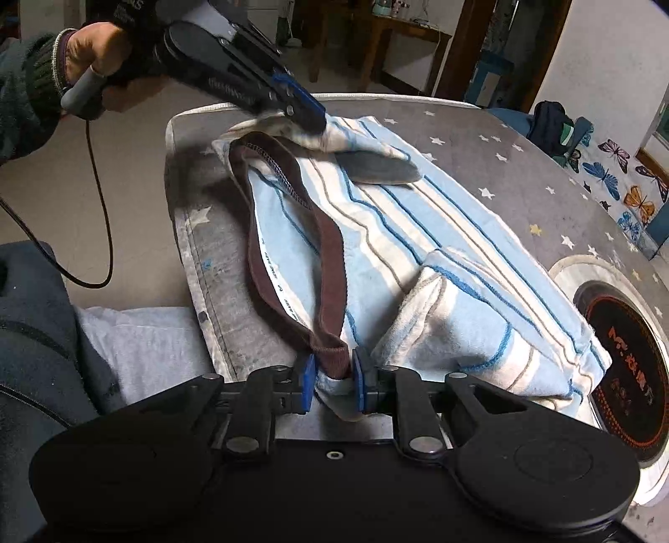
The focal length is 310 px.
(1) Is the surface at (596, 266) farther from the camera than the grey star-print table seen at (493, 146), or is it the other way around?
Solution: the grey star-print table seen at (493, 146)
(2) Of the surface at (450, 315) and the striped shorts seen at (417, 234), which is a longer way from the camera?
Solution: the striped shorts seen at (417, 234)
(3) Depth of the surface at (114, 75) from the viewer in centimeters?
Solution: approx. 13.3 cm
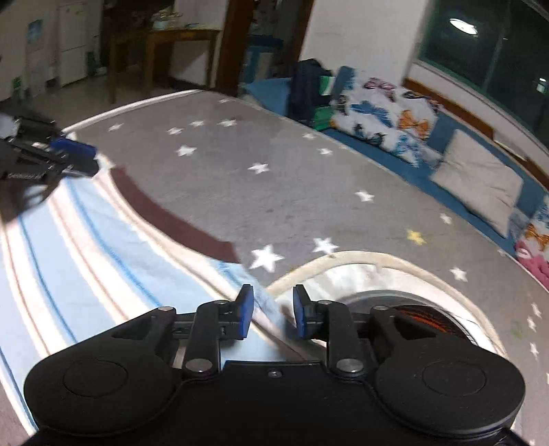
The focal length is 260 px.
(4) Is the wooden table seen at (178, 37) farther from the camera than the surface at (400, 275), or is it the other way around?
Solution: the wooden table seen at (178, 37)
(5) Of the surface at (261, 254) and the surface at (443, 54), which is a longer way from the camera?
Solution: the surface at (443, 54)
(6) Depth of the surface at (133, 309) from the viewer in centimeters?
Solution: approx. 16.0 cm
